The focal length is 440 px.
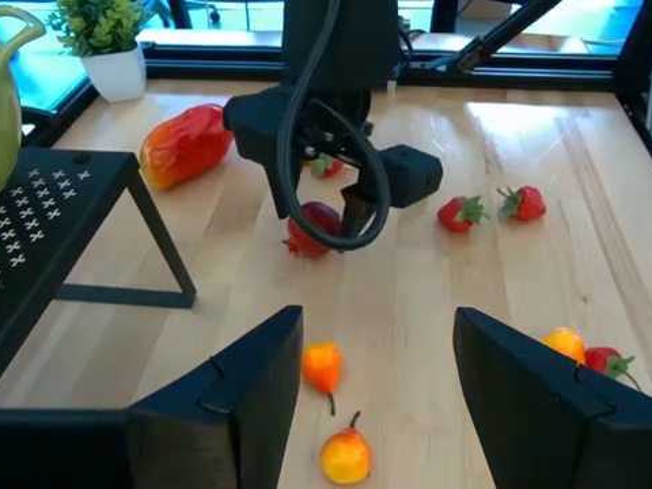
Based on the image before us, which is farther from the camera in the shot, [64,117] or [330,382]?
[64,117]

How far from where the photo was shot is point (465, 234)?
41.8 centimetres

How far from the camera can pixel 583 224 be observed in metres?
0.419

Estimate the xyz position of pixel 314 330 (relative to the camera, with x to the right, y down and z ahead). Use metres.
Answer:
(-0.009, 0.070, 0.354)

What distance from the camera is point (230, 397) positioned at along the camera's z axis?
6.2 cm

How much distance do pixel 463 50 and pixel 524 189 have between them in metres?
0.266

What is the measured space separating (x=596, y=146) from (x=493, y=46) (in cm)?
18.3

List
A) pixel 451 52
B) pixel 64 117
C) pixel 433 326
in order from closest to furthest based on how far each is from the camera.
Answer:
pixel 433 326
pixel 64 117
pixel 451 52

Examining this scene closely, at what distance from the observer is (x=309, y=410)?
310 millimetres

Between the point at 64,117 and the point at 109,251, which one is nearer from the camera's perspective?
the point at 109,251

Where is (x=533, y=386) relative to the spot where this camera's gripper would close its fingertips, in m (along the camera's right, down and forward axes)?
(0.021, 0.003, -0.040)

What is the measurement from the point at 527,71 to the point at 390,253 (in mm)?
382

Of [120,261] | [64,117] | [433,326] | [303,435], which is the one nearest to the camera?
[303,435]

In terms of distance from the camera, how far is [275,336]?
8.5cm

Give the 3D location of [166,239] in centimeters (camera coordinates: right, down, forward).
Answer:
(-11.5, -0.3, 31.8)

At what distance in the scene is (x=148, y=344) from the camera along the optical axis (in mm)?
353

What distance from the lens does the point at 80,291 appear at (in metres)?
0.392

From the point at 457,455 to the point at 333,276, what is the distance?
173 mm

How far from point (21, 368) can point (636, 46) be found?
74.7cm

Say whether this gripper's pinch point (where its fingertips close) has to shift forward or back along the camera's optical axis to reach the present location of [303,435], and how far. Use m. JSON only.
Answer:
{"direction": "forward", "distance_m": 0.189}

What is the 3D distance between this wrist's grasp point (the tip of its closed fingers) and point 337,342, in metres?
0.243

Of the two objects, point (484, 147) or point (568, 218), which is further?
point (484, 147)

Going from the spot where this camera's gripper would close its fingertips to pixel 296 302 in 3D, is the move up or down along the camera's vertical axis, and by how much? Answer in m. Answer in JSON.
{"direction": "down", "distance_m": 0.029}

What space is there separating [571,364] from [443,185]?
413 mm

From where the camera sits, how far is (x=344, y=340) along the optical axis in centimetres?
34.7

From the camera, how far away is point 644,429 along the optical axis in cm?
4.8

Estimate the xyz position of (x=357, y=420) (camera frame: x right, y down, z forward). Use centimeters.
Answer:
(2.2, 12.2, 30.3)
